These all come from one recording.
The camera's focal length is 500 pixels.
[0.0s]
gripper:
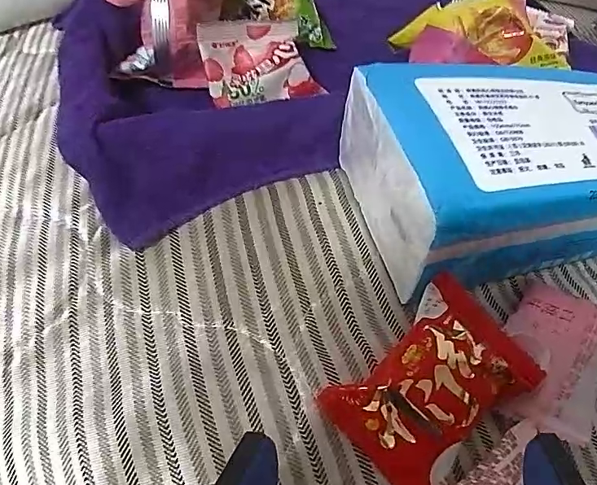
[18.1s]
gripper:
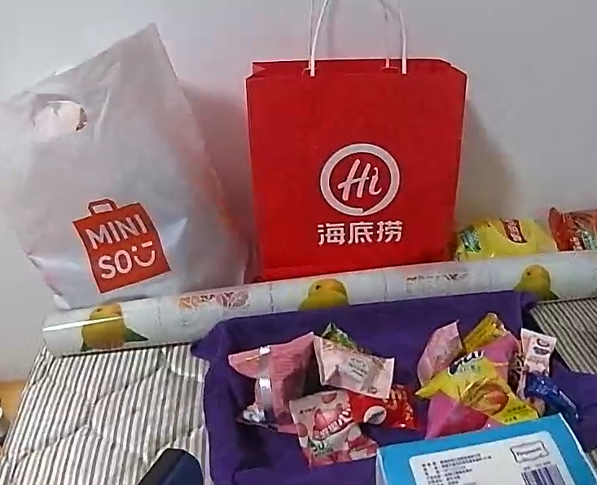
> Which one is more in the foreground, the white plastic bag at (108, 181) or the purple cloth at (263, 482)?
the purple cloth
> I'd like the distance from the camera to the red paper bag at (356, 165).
~52.6 cm
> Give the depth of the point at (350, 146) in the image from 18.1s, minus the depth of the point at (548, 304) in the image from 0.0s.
33.1 cm
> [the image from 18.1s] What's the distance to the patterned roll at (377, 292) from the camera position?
~53.6 cm
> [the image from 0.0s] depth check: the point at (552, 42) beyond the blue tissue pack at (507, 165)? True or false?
true
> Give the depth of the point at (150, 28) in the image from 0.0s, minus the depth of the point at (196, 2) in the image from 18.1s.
-29.8 cm
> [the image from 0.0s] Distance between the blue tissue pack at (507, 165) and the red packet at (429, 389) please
~8.8 cm
